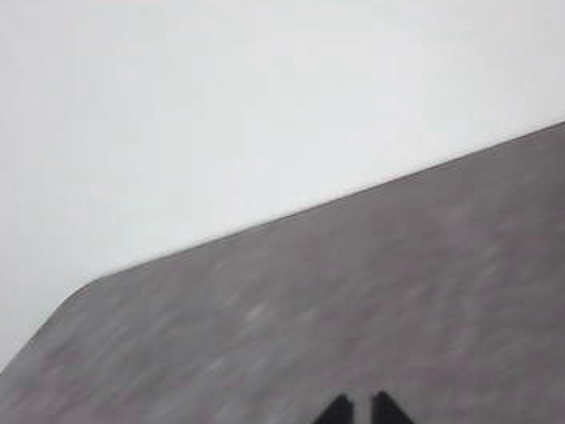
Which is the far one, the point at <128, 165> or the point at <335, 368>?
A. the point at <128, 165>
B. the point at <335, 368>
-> A. the point at <128, 165>
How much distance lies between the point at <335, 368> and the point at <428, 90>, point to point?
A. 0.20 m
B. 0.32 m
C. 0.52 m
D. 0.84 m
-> B. 0.32 m
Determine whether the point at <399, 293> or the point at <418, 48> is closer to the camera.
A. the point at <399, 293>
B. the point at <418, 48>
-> A. the point at <399, 293>
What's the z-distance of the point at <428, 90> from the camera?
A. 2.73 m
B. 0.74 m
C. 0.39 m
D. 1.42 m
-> B. 0.74 m
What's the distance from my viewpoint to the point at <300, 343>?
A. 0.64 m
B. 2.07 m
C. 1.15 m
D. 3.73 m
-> A. 0.64 m
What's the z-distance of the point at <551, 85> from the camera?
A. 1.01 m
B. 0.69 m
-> B. 0.69 m
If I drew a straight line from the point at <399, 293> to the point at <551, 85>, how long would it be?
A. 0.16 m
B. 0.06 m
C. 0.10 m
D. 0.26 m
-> D. 0.26 m
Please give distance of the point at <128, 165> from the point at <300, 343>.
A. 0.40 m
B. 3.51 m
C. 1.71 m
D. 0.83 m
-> A. 0.40 m
